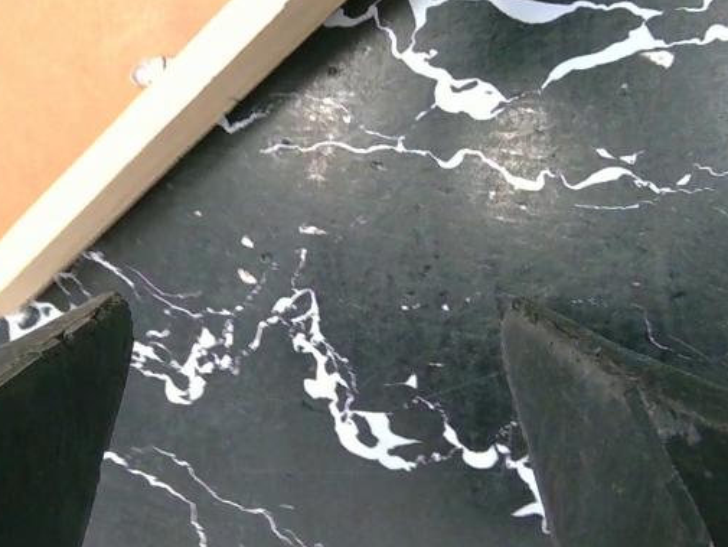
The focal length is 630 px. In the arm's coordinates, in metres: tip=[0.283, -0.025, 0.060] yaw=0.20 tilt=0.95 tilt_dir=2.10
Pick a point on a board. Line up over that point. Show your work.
Board: at (68, 16)
Spot straight below the gripper: (379, 290)
Gap right in the image ≈ -0.123 m
Gap up in the image ≈ 0.101 m
Image right, in the arm's axes = (cos(yaw), sin(yaw)) = (cos(0.20), sin(0.20)) = (0.980, 0.199)
Image up, in the arm's axes = (-sin(yaw), cos(yaw)) = (-0.199, 0.980)
Move = gap right × image right + gap up × image up = -0.123 × (0.980, 0.199) + 0.101 × (-0.199, 0.980) = (-0.141, 0.075) m
Goal = tip + move = (0.283, -0.025) + (-0.141, 0.075) = (0.142, 0.050) m
Length of the move = √((-0.141)² + 0.075²) = 0.160 m
Lined up already (within 0.02 m)? 0.160 ≥ 0.02, so no
